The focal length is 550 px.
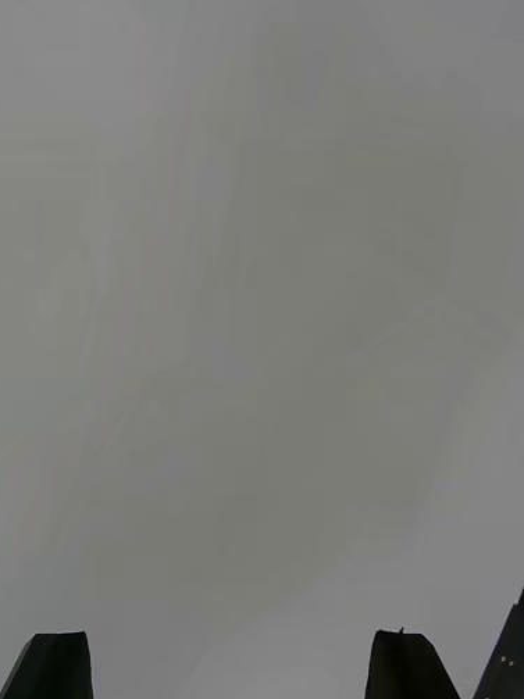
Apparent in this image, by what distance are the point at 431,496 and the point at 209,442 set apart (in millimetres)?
162

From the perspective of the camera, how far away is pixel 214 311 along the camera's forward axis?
14.05 inches

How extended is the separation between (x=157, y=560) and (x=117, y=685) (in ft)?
0.25

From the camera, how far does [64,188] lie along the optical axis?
34.2cm

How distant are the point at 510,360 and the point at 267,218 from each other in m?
0.21

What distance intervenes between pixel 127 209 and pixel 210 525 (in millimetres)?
209

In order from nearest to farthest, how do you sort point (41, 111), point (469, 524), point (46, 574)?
point (46, 574)
point (41, 111)
point (469, 524)

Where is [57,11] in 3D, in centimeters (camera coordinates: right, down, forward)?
(-13.3, -22.1, 35.8)

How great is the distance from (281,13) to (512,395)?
326 mm

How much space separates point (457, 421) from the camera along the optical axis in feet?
1.30

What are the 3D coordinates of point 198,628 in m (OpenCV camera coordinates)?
(-0.039, 0.172, 0.324)

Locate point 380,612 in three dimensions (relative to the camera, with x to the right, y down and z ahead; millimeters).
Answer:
(79, 176, 358)

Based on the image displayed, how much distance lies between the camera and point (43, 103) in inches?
13.62

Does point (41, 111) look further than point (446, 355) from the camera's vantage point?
No

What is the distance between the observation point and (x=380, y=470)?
1.224 ft

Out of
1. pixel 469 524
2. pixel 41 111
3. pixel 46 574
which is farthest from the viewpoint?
pixel 469 524

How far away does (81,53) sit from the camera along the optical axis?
1.173 ft

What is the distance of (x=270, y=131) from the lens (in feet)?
1.27

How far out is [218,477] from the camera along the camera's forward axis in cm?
34.1

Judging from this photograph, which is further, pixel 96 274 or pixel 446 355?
pixel 446 355

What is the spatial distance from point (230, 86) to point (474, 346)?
0.833ft

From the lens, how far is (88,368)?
32.9cm
